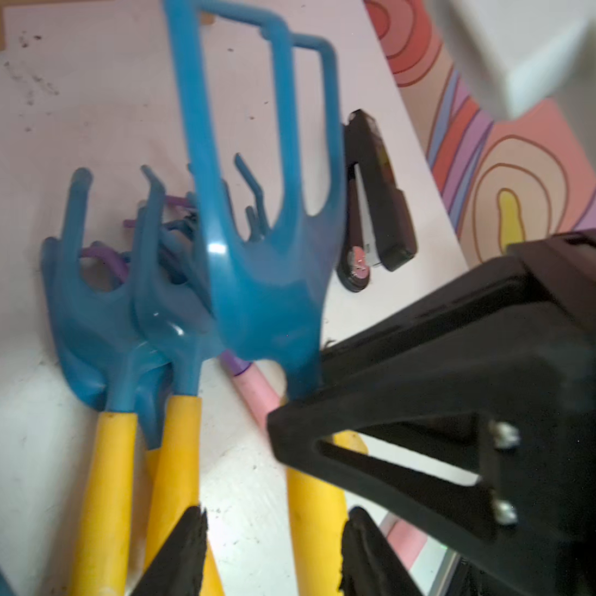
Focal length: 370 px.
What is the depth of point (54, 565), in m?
0.169
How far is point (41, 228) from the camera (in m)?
0.189
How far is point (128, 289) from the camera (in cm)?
18.0
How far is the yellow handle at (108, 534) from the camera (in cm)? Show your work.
Physical span ≈ 2.2 cm
Opposite edges: (79, 529), (129, 538)
Apparent span = √((129 - 79)² + (538 - 529)²) = 51 px
Distance = focal length · physical span / apparent span = 370 · 2.2 / 51 = 16.0 cm
